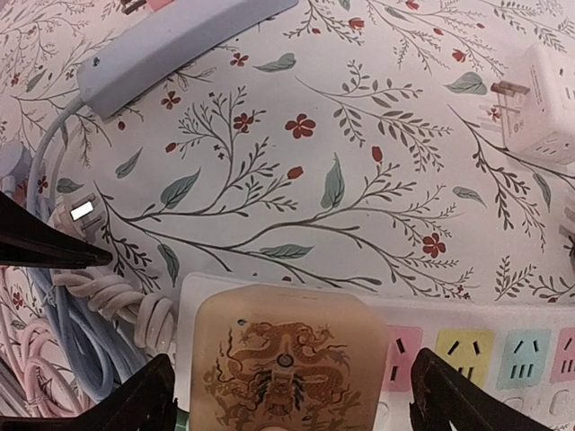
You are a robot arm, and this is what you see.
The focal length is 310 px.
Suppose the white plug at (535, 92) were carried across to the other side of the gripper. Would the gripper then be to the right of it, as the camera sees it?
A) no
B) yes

B)

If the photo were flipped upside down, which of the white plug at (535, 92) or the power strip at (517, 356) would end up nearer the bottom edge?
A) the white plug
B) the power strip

A)

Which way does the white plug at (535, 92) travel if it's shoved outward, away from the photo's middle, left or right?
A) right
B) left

A)

